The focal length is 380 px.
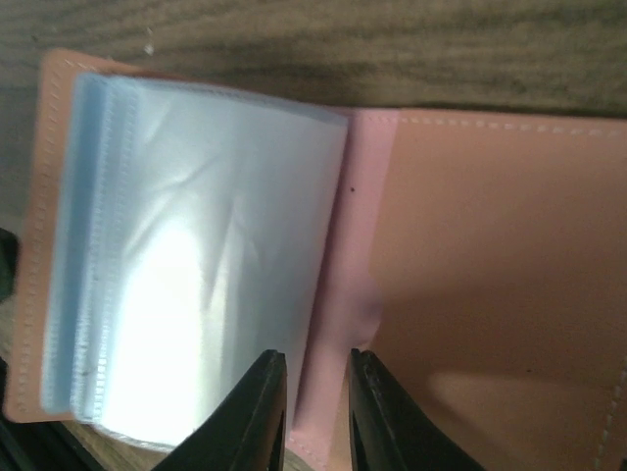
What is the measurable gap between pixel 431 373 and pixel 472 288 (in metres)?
0.02

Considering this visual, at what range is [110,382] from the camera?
3.98 inches

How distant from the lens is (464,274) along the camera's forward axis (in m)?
0.09

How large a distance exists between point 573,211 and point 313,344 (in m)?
0.08

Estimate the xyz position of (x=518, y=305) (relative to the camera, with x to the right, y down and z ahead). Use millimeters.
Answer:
(47, 16, 85)

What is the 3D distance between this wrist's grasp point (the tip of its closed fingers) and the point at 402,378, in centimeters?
2.3

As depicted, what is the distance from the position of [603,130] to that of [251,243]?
7.9cm

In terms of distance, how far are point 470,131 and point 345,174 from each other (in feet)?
0.12

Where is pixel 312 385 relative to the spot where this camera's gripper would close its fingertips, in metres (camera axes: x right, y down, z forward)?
(-0.001, 0.011, 0.022)

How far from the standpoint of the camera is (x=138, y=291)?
96 mm

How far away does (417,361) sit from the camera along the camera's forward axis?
0.10m

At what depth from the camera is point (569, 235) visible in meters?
0.08

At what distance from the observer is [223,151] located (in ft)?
0.29

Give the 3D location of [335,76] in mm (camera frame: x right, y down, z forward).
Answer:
(7, -47, 112)

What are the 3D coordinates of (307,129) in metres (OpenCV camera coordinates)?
(-0.001, -0.026, 0.093)

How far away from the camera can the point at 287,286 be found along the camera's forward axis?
99 mm

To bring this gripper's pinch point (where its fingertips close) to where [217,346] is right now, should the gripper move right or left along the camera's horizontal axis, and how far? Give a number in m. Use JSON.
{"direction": "left", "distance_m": 0.025}

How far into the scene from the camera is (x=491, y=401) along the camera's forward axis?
0.09 meters

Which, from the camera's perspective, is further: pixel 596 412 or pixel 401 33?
pixel 401 33

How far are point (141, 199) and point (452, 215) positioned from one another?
77 millimetres

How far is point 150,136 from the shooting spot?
0.302ft

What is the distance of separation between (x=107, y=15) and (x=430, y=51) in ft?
0.55

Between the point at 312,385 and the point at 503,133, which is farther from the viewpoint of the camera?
the point at 312,385

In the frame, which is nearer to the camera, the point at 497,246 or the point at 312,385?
the point at 497,246

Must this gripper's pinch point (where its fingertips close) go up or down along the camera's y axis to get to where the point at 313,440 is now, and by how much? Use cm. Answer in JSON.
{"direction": "down", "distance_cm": 2.8}
